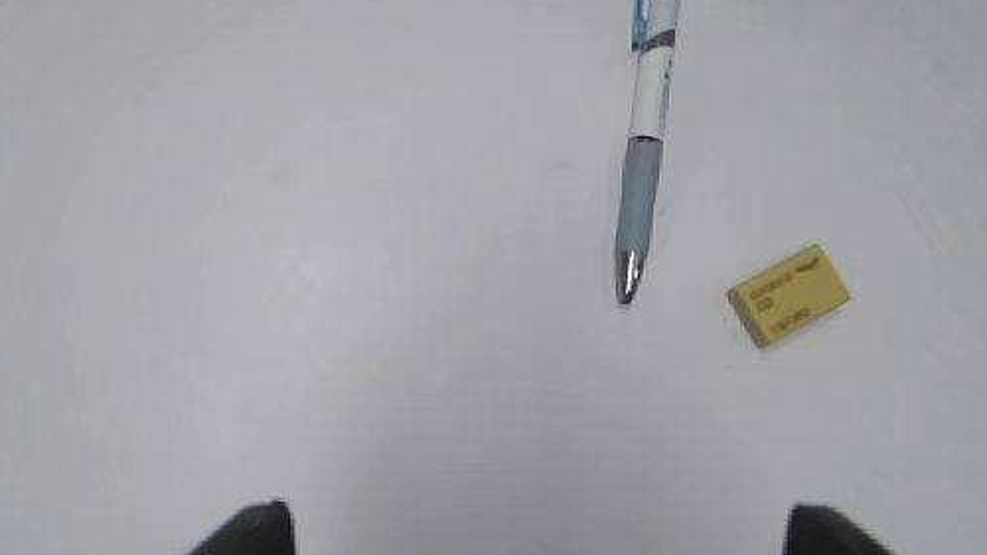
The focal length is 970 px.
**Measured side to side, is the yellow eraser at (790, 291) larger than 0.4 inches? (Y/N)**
Y

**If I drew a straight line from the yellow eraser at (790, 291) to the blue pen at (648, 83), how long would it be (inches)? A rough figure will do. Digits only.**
3

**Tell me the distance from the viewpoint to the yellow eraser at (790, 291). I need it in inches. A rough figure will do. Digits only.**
12

